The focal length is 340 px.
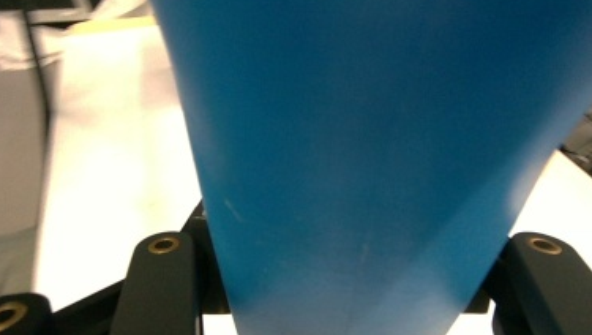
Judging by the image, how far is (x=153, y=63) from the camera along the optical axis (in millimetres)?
474

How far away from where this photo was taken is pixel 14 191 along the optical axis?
43.03 inches

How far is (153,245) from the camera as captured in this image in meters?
0.075

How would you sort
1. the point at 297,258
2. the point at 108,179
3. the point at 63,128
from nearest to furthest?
the point at 297,258 < the point at 108,179 < the point at 63,128

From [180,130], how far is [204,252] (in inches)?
13.16

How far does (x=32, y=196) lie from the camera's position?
1.086 meters

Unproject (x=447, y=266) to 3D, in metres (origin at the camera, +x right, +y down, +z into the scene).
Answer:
(0.027, 0.018, 0.061)

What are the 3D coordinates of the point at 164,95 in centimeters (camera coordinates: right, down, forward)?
(-16.4, -9.0, 43.0)

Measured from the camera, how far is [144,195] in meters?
0.326

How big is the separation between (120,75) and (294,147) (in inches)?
18.90

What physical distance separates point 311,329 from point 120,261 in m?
0.256

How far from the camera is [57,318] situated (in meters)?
0.064

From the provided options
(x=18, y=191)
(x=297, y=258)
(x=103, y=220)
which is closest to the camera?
(x=297, y=258)

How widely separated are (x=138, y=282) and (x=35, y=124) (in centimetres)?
157.8

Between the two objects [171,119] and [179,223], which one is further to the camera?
[171,119]

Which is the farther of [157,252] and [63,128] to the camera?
[63,128]

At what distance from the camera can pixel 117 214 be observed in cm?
30.9

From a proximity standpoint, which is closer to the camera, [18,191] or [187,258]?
[187,258]

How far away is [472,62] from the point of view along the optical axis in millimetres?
36

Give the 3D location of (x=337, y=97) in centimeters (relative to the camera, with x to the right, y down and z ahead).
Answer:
(0.5, -0.8, 4.0)

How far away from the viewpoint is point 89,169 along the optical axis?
34.0 cm

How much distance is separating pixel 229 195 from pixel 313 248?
0.054ft

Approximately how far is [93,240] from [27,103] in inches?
57.07
